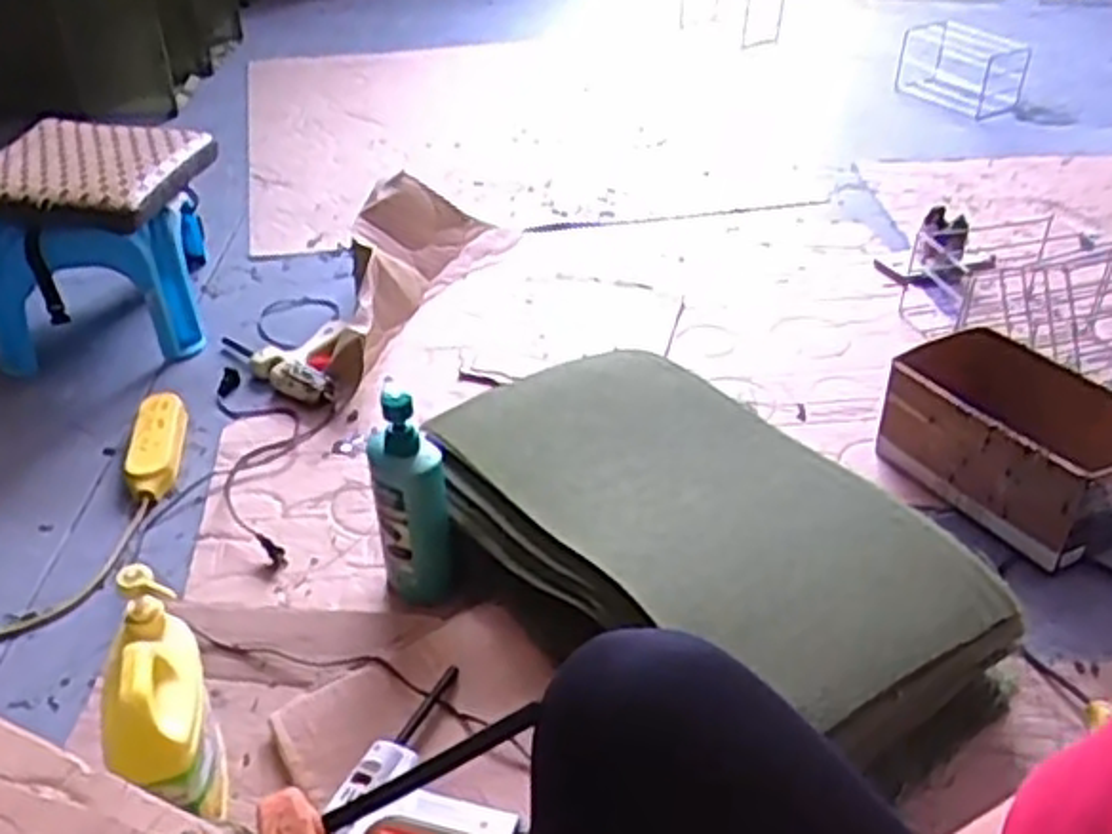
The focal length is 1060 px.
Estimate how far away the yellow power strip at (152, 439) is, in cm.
137.9
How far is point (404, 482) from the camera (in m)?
1.075
